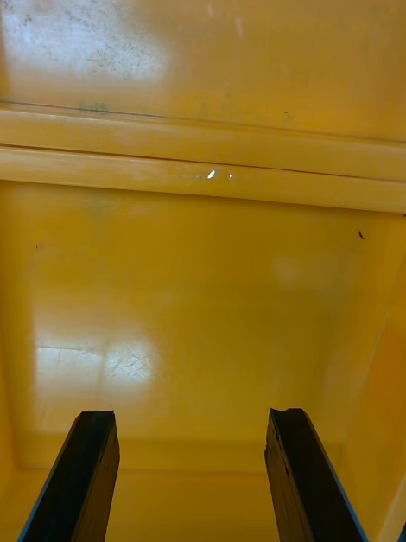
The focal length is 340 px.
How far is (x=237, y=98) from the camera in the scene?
0.205m

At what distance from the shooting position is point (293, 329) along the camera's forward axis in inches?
10.71

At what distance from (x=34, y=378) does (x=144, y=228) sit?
0.157 meters

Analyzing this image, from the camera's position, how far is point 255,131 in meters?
0.208

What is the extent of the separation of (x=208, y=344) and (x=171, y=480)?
148 mm

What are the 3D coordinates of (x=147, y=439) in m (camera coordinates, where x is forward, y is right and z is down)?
(0.307, -0.050, 0.151)

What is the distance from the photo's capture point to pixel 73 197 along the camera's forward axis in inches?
8.67

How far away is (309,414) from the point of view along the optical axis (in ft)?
1.002

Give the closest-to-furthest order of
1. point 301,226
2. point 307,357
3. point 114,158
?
point 114,158
point 301,226
point 307,357

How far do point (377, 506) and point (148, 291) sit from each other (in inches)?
9.85

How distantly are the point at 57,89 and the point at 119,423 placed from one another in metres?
0.261

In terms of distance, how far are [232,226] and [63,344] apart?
0.522 feet

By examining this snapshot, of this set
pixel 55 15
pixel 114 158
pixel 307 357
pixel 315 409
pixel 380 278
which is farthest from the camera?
pixel 315 409

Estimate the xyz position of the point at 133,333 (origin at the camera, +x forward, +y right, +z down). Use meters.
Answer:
(0.263, -0.054, 0.048)

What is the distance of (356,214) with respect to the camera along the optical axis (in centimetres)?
23.8

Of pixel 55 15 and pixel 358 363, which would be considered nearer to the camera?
pixel 55 15

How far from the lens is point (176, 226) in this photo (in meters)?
0.233

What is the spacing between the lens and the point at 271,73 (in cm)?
20.0

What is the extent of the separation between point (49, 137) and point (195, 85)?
98 mm

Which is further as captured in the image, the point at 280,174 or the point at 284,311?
the point at 284,311

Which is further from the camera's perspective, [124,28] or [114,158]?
[124,28]

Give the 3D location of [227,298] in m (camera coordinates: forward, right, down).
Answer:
(0.257, 0.018, 0.021)

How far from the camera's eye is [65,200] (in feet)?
0.725
